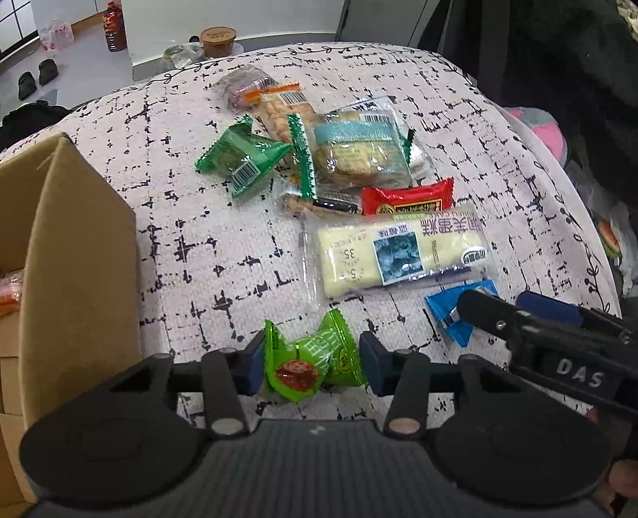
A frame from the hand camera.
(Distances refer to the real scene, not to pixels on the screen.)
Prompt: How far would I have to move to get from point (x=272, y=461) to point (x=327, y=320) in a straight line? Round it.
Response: About 0.12 m.

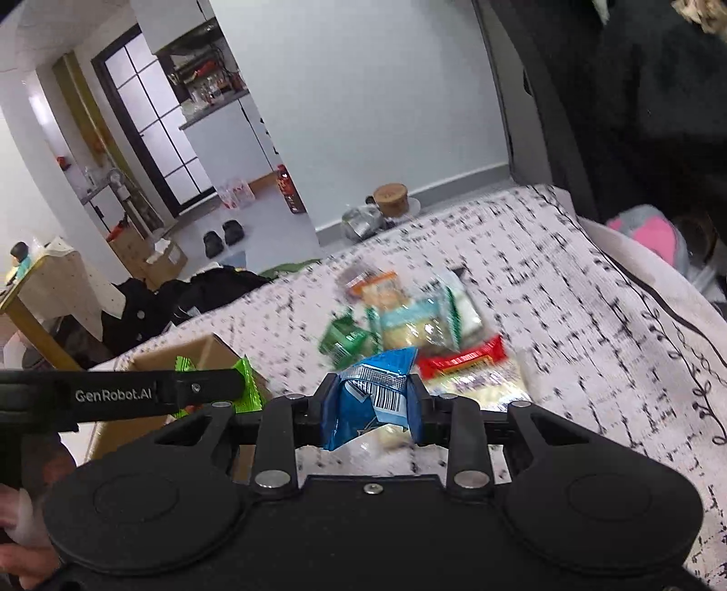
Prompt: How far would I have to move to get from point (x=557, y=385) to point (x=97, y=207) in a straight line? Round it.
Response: About 3.05 m.

